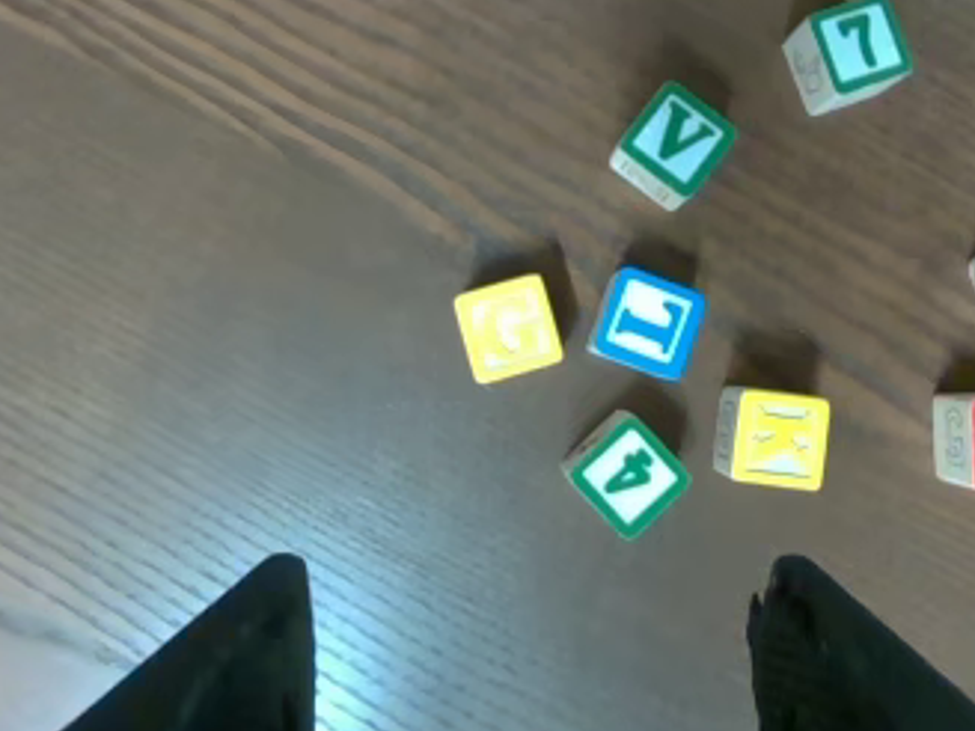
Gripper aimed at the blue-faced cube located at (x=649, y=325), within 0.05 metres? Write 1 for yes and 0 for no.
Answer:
0
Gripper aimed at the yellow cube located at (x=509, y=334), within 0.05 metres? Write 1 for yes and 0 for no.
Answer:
0
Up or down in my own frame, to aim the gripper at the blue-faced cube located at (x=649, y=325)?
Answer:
Down.
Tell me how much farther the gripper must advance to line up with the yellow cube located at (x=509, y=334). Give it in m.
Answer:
0.207 metres.
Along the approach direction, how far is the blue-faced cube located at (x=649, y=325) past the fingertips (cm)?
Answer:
20.8 centimetres.
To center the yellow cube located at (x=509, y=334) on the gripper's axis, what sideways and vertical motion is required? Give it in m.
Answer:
0.005 metres left; 0.087 metres down.
